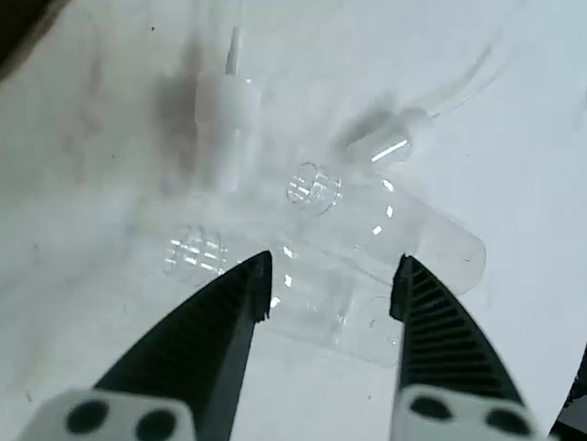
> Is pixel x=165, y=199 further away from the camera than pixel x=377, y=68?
No
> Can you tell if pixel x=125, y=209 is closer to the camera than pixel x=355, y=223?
Yes
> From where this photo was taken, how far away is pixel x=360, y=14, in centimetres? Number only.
20.6
